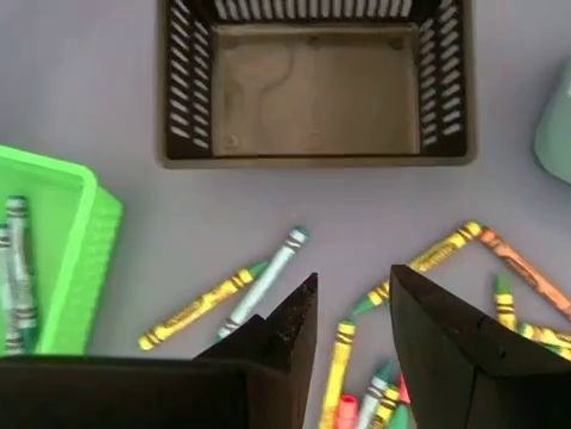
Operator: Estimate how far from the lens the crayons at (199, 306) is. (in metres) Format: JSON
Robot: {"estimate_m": 0.234}
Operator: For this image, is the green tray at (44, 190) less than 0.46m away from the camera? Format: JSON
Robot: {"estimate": true}
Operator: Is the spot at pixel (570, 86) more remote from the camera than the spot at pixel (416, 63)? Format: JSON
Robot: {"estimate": false}
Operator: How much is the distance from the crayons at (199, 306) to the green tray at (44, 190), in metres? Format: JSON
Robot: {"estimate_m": 0.122}
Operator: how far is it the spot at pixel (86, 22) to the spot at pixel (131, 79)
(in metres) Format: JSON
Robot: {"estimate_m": 0.048}
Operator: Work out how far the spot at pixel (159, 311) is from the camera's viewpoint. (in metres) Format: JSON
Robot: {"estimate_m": 0.242}
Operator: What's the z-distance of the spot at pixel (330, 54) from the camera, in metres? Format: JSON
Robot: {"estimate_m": 0.241}
